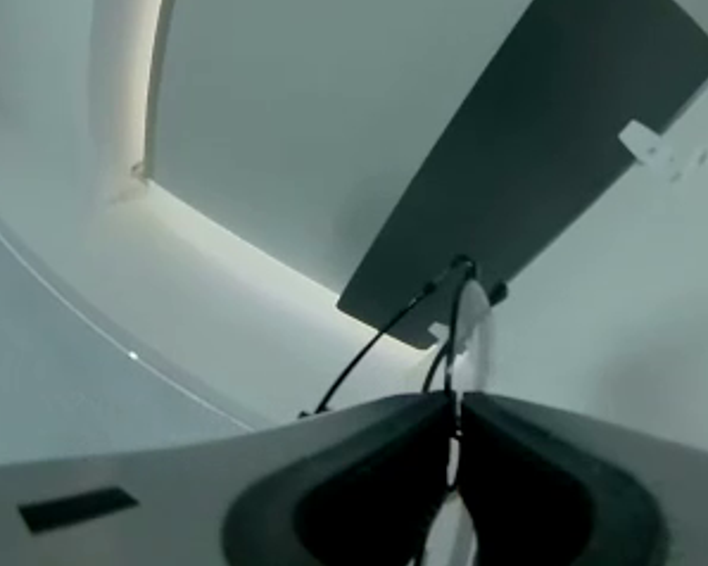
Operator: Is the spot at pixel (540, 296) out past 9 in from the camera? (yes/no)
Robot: yes
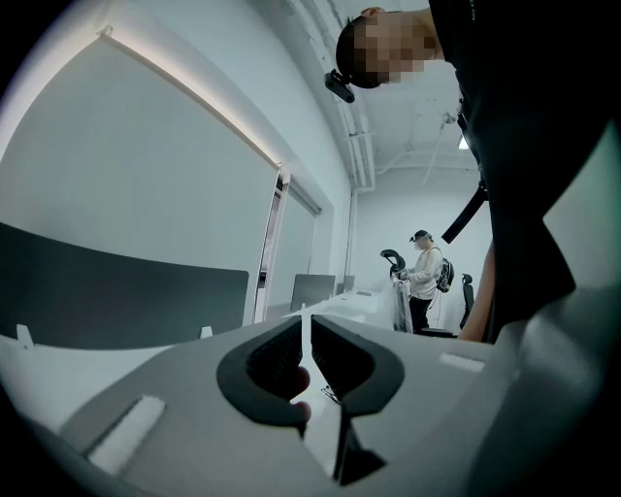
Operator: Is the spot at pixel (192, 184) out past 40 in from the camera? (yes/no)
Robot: no
